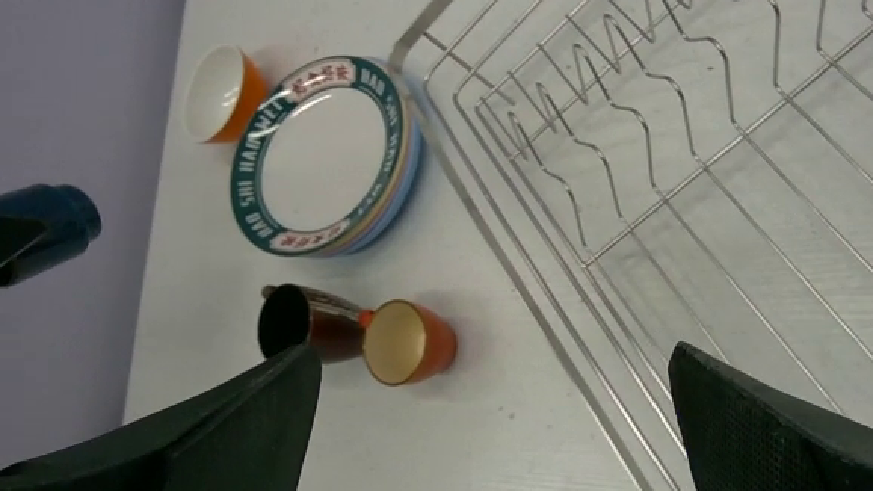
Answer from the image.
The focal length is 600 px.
Input: Once the photo is flipped left to right, which side of the frame holds the rack at (669, 111), left or right?
(A) left
(B) right
Output: A
Input: To centre the rack at (669, 111) in the photo, should the camera be panned right or left?
(A) left
(B) right
Output: B
